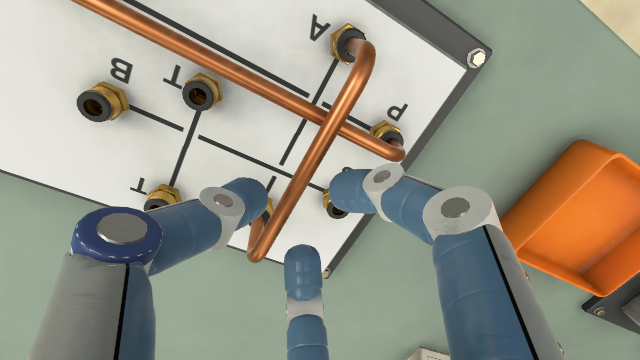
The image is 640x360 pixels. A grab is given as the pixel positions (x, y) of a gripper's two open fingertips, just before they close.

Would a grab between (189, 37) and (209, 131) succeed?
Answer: Yes

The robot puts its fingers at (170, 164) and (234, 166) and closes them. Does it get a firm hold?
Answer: No

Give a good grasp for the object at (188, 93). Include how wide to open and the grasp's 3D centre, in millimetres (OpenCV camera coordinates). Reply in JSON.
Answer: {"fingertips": [[179, 57], [230, 119]], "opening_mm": 41, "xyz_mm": [-64, -51, 166]}

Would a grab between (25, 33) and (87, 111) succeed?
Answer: No

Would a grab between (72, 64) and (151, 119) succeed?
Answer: Yes

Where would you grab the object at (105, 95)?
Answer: [[82, 63], [134, 134]]

